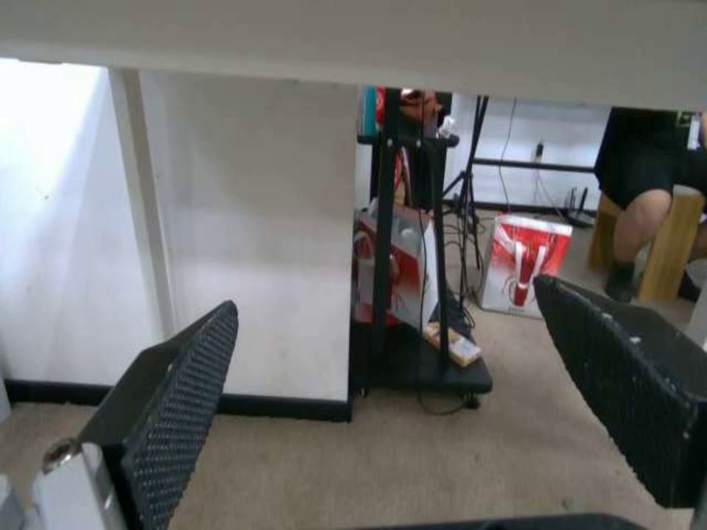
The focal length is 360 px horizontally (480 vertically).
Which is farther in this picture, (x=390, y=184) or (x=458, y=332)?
(x=458, y=332)

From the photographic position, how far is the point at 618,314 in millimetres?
93

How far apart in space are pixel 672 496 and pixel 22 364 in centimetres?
130.3

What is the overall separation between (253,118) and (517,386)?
0.999 metres

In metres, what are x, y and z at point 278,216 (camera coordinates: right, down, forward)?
(-0.178, -0.097, 0.835)

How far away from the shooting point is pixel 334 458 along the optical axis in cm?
90.0

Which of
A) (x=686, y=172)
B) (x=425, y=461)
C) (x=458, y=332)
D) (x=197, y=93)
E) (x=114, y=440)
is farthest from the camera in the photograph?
(x=686, y=172)

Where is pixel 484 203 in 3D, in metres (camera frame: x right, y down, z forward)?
(1.035, -0.412, 2.879)

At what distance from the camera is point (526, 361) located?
50.51 inches

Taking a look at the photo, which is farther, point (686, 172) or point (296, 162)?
point (686, 172)

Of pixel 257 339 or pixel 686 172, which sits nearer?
pixel 257 339

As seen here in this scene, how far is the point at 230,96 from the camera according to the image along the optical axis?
29.86 inches

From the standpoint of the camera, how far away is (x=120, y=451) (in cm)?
6.6

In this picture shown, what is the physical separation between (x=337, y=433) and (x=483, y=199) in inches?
91.28

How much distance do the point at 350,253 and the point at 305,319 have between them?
0.176 meters

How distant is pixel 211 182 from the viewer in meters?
0.810

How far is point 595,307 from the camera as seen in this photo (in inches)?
3.87

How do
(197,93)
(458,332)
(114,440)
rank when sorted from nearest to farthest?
(114,440) → (197,93) → (458,332)

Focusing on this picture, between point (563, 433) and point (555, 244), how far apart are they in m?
0.631

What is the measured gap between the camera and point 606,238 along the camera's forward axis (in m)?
1.964

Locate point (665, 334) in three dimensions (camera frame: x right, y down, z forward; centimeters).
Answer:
(7.5, 1.1, 8.6)

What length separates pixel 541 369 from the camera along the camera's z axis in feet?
4.098

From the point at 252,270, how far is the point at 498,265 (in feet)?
3.469
